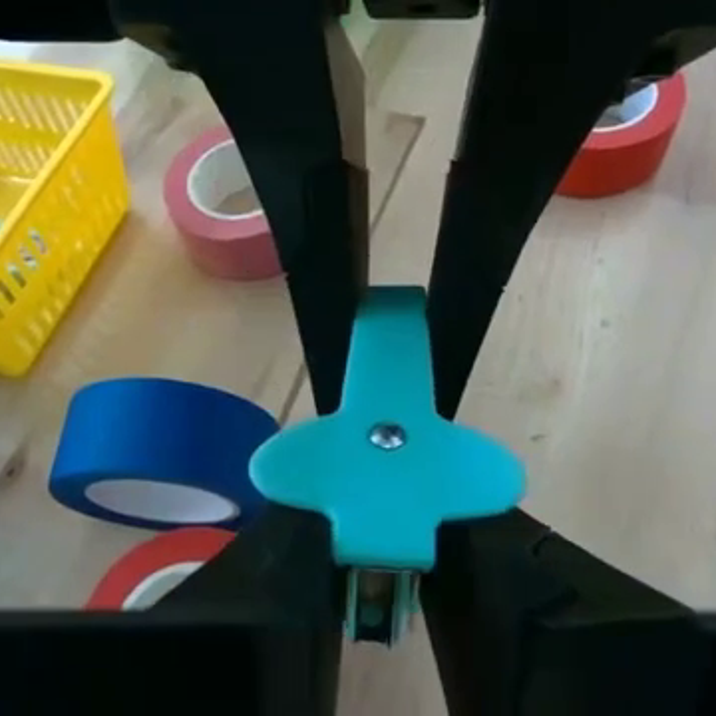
### Would pushing the red tape roll located at (617, 162) to the left, as seen from the camera, move it toward the blue tape roll located at (162, 436)?
yes

### In a Ken Burns effect going from the red tape roll located at (617, 162) to the pink tape roll located at (227, 239), does the view drift left or right?
left

### Suppose the picture is drawn on a screen starting at its bottom row. Which shows up first, the pink tape roll located at (227, 239) or the blue tape roll located at (162, 436)?
the blue tape roll

### To tow the blue tape roll located at (162, 436) closer to the centre of the photo, which side of it should the rope be tied to, left or right?
right

### In a depth map coloured red for near and blue for far, would the red tape roll located at (617, 162) be bluer than the blue tape roll located at (162, 436)?
yes

